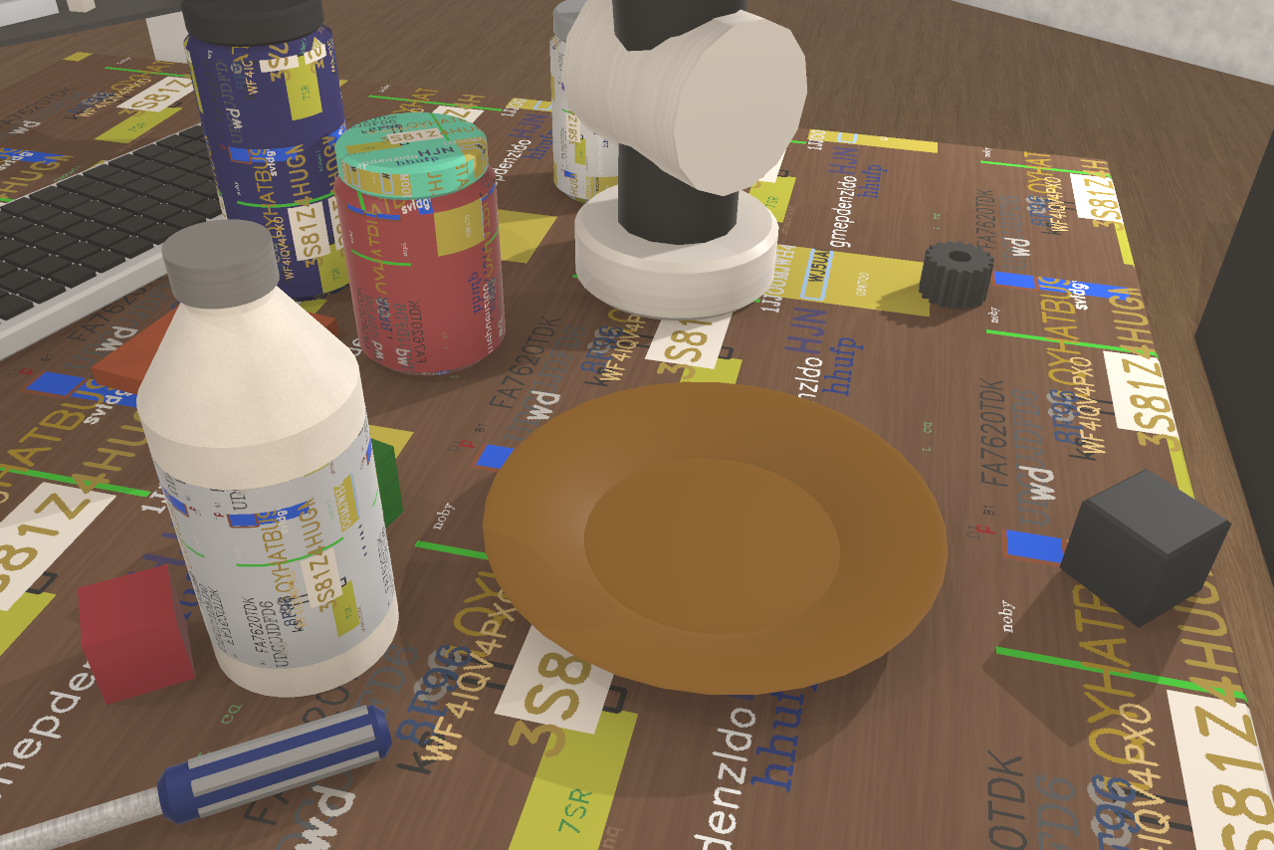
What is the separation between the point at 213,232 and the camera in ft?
1.046

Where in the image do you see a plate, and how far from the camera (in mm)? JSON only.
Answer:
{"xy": [715, 537], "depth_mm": 446}

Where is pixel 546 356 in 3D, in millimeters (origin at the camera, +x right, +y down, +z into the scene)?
(-46, -35, 557)

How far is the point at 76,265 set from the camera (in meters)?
0.590

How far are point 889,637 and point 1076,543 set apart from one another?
0.096 meters

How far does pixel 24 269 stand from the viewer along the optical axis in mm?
591

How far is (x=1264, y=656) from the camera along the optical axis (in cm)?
138.5

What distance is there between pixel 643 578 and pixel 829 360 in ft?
0.616

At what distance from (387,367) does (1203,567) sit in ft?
1.226

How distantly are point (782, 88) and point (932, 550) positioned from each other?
25.0cm

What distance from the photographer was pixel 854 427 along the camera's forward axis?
484 millimetres

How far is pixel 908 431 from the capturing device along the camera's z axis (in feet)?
1.680

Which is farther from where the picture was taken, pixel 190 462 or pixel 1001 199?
pixel 1001 199

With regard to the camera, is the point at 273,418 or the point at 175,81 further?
the point at 175,81

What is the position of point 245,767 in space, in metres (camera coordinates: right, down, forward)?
(-0.121, 0.106, 0.338)

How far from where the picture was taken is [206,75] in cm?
52.1

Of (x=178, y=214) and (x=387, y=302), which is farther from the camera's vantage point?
(x=178, y=214)

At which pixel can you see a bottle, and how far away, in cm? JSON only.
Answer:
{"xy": [267, 470], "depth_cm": 32.4}

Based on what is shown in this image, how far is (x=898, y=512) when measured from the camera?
0.446 m
